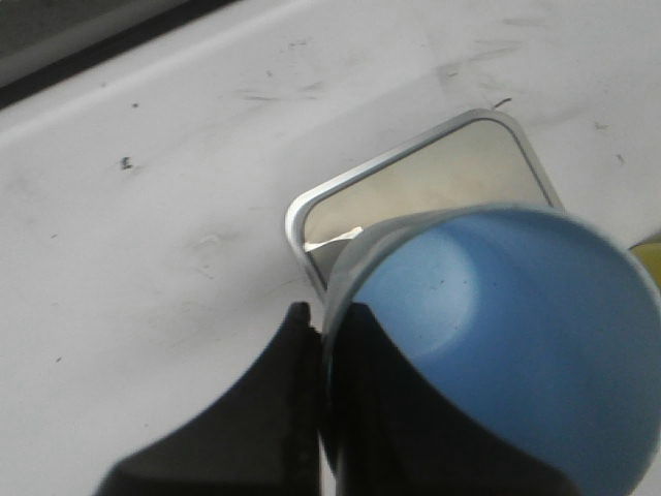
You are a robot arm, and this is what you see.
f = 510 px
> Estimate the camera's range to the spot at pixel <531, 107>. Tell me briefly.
Its depth is about 0.330 metres.
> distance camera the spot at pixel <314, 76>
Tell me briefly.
0.319 metres.
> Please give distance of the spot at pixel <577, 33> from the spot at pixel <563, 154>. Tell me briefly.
roughly 0.084 metres
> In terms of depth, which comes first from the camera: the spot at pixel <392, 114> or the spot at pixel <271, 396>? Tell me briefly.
The spot at pixel <271, 396>, I think.
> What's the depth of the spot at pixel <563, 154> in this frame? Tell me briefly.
Roughly 0.328 metres from the viewpoint.
